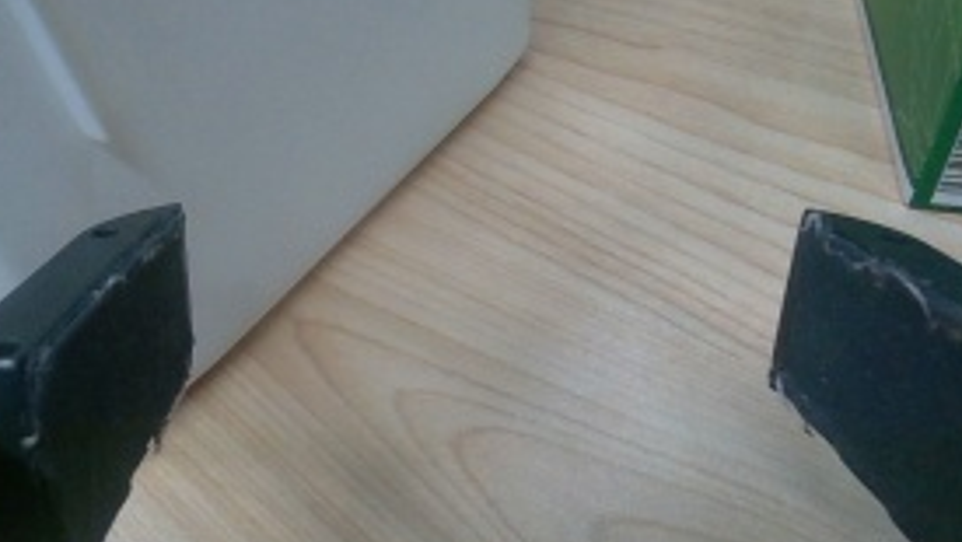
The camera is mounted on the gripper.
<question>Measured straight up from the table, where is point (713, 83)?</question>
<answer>Its height is 0.0 inches.</answer>
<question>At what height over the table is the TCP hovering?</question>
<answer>I'd estimate 1.8 inches.</answer>
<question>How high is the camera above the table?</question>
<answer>The camera is at 5.2 inches.</answer>
